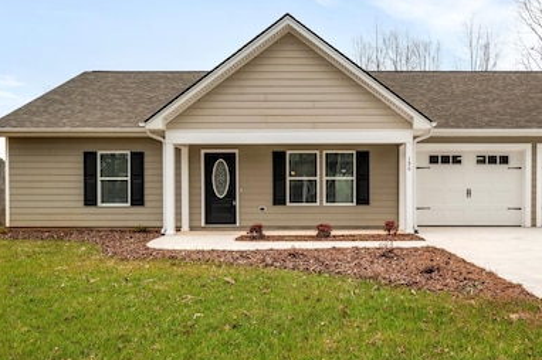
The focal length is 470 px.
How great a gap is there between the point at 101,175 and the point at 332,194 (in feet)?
21.6

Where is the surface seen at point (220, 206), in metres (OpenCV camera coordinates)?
(-1.38, 0.76, 13.63)

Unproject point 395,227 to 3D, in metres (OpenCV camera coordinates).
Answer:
(3.22, 1.23, 11.76)

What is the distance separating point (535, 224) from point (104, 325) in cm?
1286

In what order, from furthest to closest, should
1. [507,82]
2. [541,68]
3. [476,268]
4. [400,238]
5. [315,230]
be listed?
[541,68] → [507,82] → [315,230] → [400,238] → [476,268]

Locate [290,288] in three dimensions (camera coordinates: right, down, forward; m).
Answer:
(0.24, 1.32, 5.66)

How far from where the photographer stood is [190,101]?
12.1 m

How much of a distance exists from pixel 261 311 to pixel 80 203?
10.8 metres

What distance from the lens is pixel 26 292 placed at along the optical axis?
19.3ft

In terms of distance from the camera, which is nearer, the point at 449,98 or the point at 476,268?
the point at 476,268

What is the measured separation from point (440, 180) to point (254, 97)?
6079 mm

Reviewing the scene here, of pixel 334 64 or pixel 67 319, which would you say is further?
pixel 334 64

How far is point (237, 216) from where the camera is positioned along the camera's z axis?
13.6 m

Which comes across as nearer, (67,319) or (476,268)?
(67,319)

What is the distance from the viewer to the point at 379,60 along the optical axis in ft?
89.0

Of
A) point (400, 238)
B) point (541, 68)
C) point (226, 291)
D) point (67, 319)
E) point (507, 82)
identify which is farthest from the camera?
point (541, 68)

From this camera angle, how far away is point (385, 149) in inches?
516

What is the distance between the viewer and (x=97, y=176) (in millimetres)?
14078

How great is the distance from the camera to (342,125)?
38.7 feet

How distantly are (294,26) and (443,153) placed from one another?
576cm

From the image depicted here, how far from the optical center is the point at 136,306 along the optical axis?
503cm

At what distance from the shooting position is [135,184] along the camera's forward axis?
549 inches

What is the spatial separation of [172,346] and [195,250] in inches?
223
